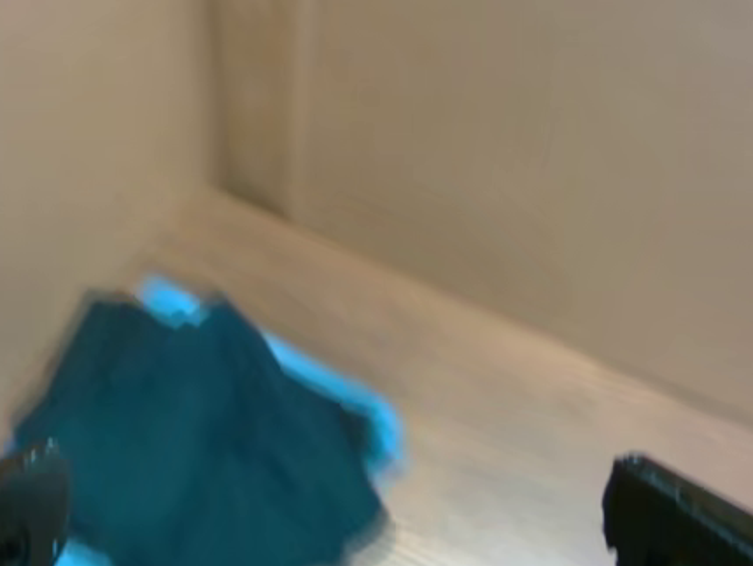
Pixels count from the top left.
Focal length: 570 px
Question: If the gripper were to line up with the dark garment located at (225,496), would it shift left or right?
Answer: For the dark garment located at (225,496), it's left.

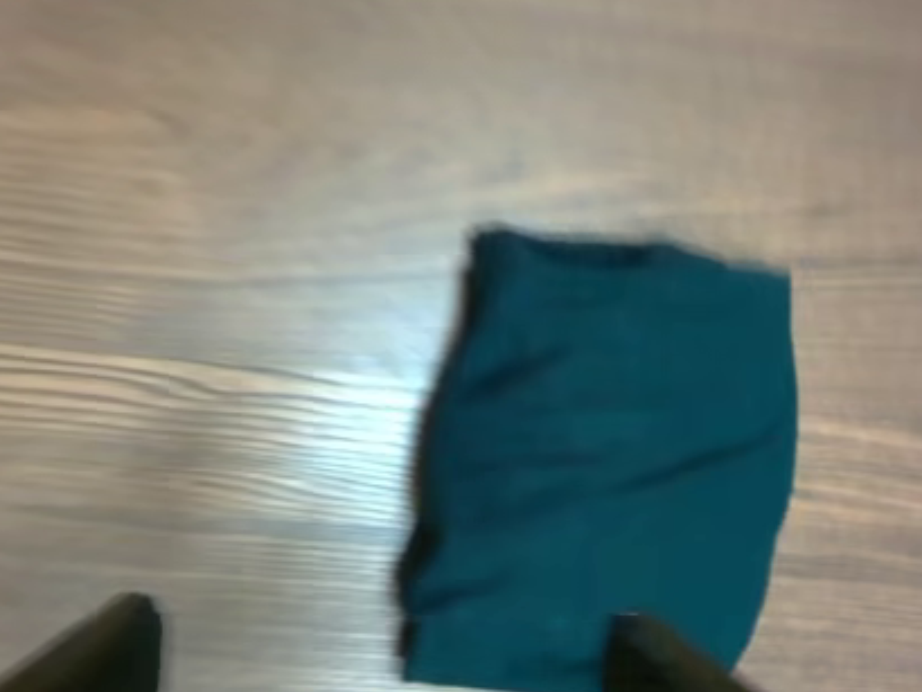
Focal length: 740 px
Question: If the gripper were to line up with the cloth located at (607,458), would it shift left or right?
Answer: For the cloth located at (607,458), it's right.

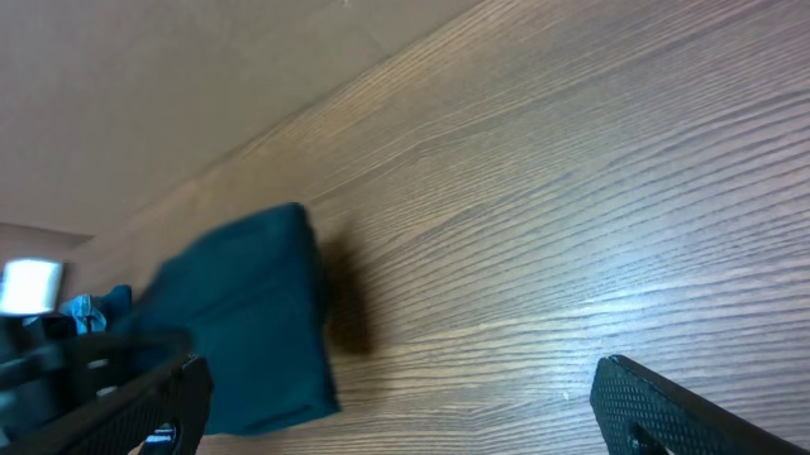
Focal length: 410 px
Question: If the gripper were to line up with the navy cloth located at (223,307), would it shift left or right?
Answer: For the navy cloth located at (223,307), it's left.

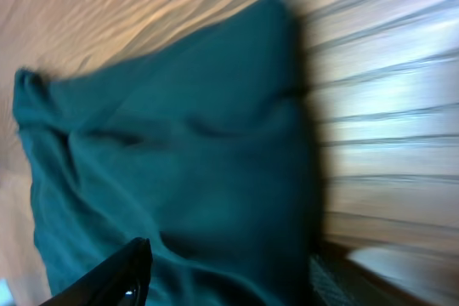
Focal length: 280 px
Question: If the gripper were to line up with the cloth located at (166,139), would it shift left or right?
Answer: For the cloth located at (166,139), it's left.

